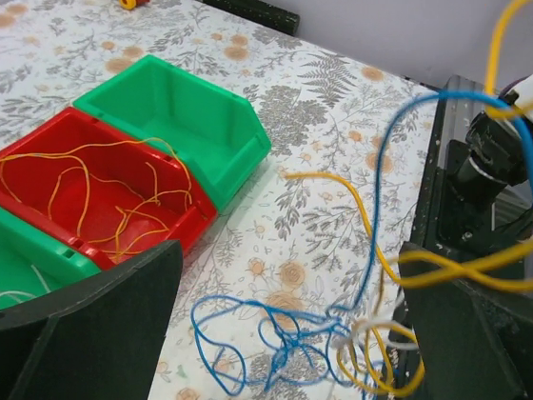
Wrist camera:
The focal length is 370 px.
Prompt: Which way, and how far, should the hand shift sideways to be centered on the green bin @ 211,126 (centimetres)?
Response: 10.5cm to the left

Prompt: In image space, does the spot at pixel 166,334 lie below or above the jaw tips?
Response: below

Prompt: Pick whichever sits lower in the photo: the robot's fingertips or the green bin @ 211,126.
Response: the robot's fingertips

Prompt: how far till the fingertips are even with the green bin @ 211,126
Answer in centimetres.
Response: 29.6cm

